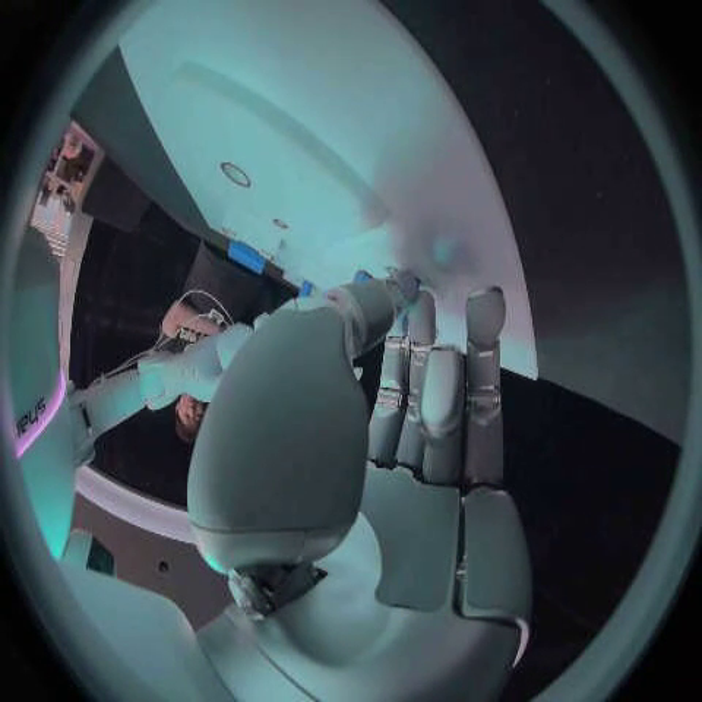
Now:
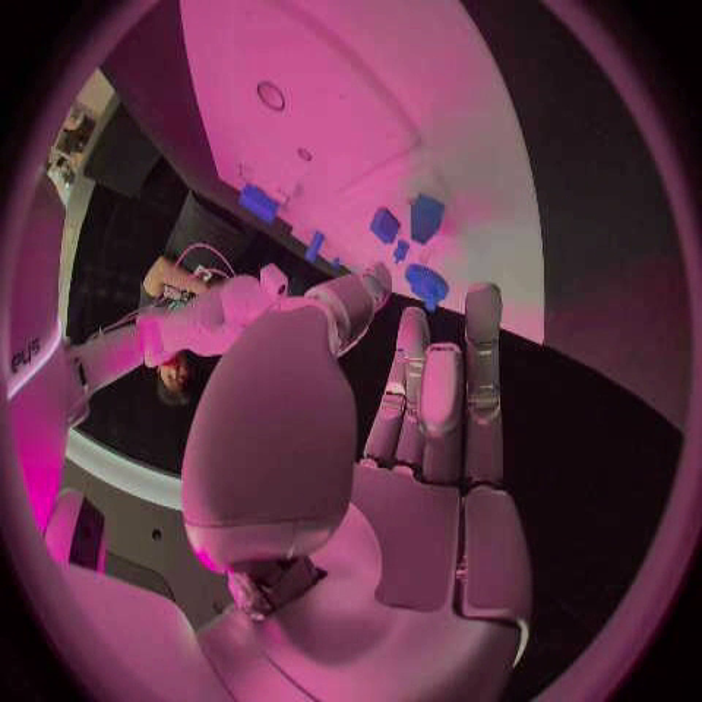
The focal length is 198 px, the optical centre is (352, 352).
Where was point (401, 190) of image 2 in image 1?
[376, 257]
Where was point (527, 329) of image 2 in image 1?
[519, 366]
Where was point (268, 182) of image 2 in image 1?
[252, 241]
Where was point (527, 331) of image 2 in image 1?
[519, 368]
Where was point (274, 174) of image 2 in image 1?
[256, 236]
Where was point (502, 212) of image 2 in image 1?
[482, 275]
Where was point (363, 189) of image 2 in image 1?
[341, 252]
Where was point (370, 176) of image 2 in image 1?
[346, 242]
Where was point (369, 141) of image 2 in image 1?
[337, 215]
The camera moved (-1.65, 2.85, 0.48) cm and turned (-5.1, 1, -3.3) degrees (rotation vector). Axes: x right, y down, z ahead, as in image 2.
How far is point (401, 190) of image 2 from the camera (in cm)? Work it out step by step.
In image 1: (376, 257)
Lens distortion: too large to triangulate
Depth by eye ≈ 12.3 cm
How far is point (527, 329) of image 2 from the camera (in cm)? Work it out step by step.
In image 1: (519, 366)
Lens distortion: too large to triangulate
Depth by eye ≈ 17.1 cm
